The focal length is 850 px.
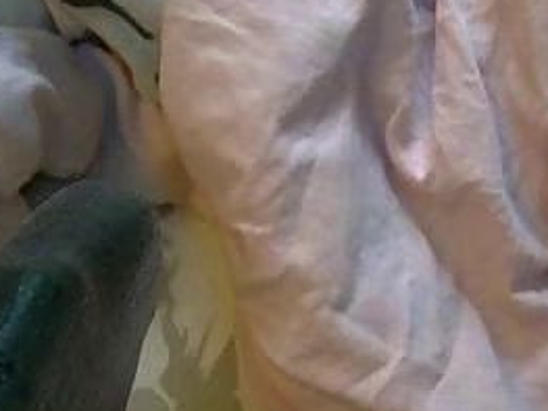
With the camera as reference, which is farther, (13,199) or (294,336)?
(13,199)

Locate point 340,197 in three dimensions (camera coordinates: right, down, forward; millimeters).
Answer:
(20, -2, 252)

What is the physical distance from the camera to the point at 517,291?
0.879 feet

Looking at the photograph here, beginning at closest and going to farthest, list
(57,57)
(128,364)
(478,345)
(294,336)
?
(128,364), (294,336), (478,345), (57,57)

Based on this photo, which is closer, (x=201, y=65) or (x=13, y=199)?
(x=201, y=65)

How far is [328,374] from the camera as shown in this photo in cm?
24.2

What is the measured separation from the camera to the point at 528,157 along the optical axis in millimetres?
271

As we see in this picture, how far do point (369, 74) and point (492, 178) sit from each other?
0.053m

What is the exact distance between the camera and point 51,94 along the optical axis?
0.284m

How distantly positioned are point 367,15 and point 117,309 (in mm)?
196

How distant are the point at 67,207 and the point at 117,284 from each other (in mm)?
12

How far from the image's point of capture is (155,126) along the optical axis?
31.6 cm

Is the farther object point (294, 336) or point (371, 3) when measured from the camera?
point (371, 3)

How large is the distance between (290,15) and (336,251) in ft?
0.243

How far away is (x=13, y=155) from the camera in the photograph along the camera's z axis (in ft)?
0.891

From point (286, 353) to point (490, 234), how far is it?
0.257 ft

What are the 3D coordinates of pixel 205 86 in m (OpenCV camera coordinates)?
(-0.020, -0.035, 0.254)

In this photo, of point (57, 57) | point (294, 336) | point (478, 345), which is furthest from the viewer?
point (57, 57)

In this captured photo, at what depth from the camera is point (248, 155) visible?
0.812 feet

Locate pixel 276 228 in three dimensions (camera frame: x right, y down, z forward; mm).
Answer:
(1, 7, 245)

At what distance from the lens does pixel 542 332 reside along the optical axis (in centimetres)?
26.6

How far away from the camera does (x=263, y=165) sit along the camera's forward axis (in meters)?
0.247
